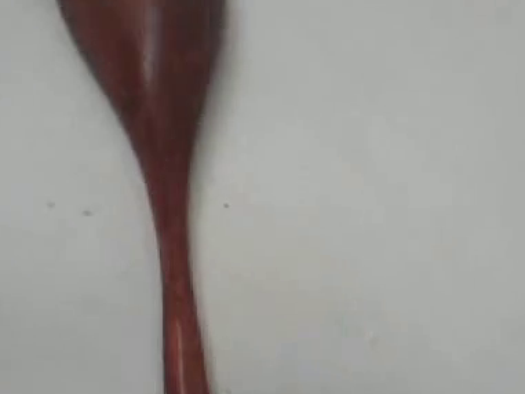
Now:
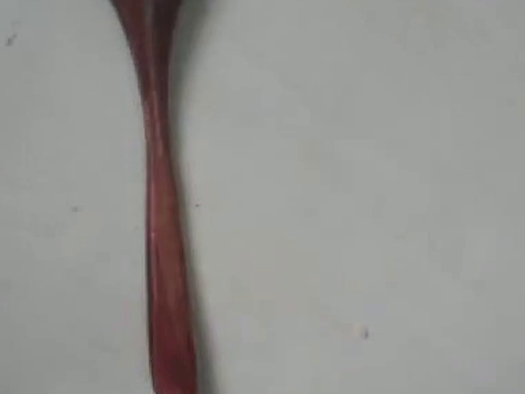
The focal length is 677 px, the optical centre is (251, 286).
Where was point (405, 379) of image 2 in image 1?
[406, 372]
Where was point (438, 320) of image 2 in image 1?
[438, 308]
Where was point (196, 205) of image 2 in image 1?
[222, 191]
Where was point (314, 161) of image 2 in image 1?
[345, 137]
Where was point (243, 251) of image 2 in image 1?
[268, 245]
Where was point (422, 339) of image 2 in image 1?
[423, 329]
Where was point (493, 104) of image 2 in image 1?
[507, 76]
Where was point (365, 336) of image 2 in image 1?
[376, 332]
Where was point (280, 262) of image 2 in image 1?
[304, 256]
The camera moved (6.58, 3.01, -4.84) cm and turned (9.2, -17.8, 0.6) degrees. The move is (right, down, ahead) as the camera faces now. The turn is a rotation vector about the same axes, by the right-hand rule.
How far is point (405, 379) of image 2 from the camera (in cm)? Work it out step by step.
Match in image 1: (406, 372)
Lens distortion: small
Without the rotation = (406, 372) rotated by (-9.2, 17.8, -0.6) degrees = (666, 504)
Parallax in x = 666 - 405 = 261 px
Pixels from centre = 666 - 251 = 415 px
Depth = (focal length * move right - pixels from centre * move ahead) / parallax = (677 * 6.58 - 415 * (-4.84)) / 261 = (4454.66 - (-2008.6)) / 261 = 6463.26 / 261 = 24.8 cm
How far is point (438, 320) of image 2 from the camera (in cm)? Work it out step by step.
Match in image 1: (438, 308)
Lens distortion: small
Without the rotation = (438, 308) rotated by (-9.2, 17.8, -0.6) degrees = (703, 428)
Parallax in x = 703 - 438 = 265 px
Pixels from centre = 703 - 251 = 452 px
Depth = (focal length * move right - pixels from centre * move ahead) / parallax = (677 * 6.58 - 452 * (-4.84)) / 265 = (4454.66 - (-2187.68)) / 265 = 6642.34 / 265 = 25.1 cm
